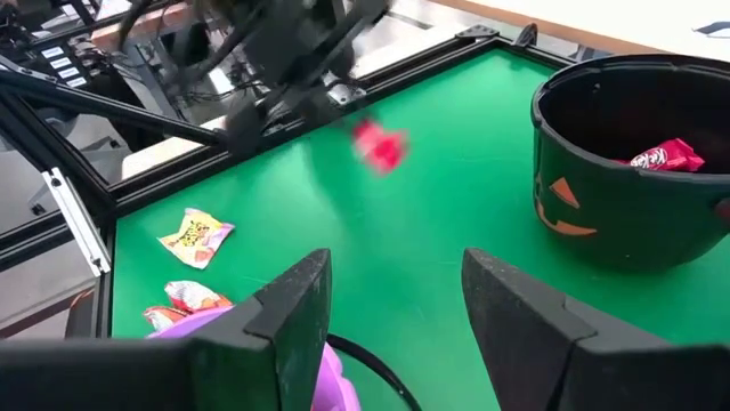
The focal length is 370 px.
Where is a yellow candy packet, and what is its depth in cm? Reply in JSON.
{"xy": [194, 243], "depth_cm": 47.3}
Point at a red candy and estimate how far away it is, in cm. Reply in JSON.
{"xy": [670, 158], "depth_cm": 34.4}
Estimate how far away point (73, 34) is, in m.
1.560
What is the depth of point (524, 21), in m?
0.715
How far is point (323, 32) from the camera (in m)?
0.291
